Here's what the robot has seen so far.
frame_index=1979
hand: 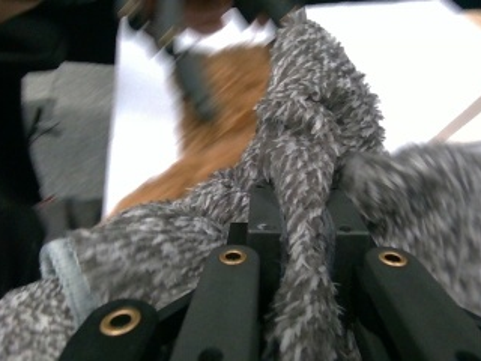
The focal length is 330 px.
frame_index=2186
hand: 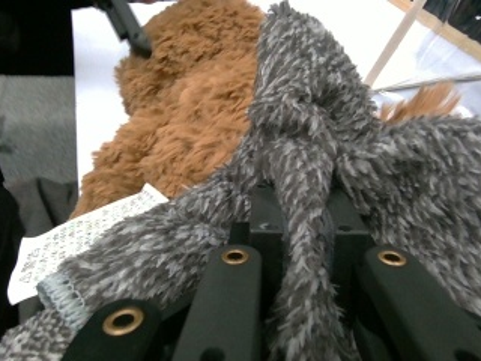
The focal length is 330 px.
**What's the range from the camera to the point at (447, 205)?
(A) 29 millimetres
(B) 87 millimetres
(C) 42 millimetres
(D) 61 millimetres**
(B) 87 millimetres

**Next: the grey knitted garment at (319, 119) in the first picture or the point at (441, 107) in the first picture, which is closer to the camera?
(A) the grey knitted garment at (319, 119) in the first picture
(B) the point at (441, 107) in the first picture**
(A) the grey knitted garment at (319, 119) in the first picture

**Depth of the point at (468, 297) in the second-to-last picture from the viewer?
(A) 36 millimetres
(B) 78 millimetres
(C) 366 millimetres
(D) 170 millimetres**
(B) 78 millimetres

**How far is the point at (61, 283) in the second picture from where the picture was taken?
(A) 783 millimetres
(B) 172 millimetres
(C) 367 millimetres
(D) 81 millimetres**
(D) 81 millimetres

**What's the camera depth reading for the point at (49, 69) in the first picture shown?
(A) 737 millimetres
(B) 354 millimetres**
(B) 354 millimetres

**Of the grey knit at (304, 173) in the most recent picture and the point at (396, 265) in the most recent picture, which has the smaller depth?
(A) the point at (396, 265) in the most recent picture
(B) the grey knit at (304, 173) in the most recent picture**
(A) the point at (396, 265) in the most recent picture

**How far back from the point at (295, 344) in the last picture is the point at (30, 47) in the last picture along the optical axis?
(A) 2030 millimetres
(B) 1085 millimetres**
(B) 1085 millimetres

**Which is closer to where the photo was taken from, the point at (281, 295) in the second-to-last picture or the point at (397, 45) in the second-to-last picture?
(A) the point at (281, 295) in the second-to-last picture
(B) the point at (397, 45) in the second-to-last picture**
(A) the point at (281, 295) in the second-to-last picture

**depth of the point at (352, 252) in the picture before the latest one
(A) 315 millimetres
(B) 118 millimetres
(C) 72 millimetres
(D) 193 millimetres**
(C) 72 millimetres

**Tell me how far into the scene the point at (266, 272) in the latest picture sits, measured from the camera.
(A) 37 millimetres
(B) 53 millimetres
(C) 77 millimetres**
(C) 77 millimetres

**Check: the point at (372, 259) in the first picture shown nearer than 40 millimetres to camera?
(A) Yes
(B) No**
(B) No

